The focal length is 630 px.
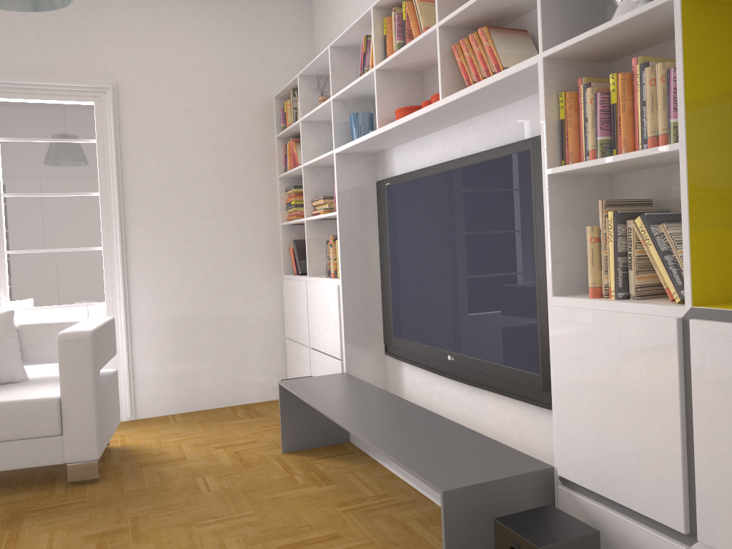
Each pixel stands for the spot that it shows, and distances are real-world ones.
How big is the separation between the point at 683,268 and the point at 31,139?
4.39m

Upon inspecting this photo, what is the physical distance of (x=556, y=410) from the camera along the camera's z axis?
6.91 ft

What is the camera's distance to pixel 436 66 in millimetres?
3304

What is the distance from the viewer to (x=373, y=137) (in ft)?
11.3

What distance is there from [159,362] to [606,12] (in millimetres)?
3925

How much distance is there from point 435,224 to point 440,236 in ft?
0.27

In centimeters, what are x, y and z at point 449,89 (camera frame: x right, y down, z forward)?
(36, -74, 274)

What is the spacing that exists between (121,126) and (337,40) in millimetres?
1906

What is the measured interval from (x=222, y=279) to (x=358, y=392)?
2032mm

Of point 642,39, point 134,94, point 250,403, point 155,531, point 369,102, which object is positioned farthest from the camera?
point 250,403

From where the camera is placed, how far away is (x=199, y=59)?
195 inches

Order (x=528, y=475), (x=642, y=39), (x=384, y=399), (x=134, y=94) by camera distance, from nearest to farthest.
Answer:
(x=642, y=39)
(x=528, y=475)
(x=384, y=399)
(x=134, y=94)

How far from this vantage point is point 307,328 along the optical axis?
4.62 metres

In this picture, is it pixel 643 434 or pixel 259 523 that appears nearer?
pixel 643 434

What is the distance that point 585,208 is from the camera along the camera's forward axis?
2178mm

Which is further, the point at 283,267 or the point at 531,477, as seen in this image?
the point at 283,267

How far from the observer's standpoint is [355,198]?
400cm

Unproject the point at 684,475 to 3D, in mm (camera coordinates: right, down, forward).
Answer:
(833, 561, 1658)

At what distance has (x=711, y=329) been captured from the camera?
155 cm

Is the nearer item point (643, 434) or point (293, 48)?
point (643, 434)

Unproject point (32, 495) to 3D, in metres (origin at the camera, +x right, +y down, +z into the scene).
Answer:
(-1.74, 1.22, 3.31)

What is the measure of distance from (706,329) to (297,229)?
3.97 metres

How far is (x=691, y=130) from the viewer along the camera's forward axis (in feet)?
5.33
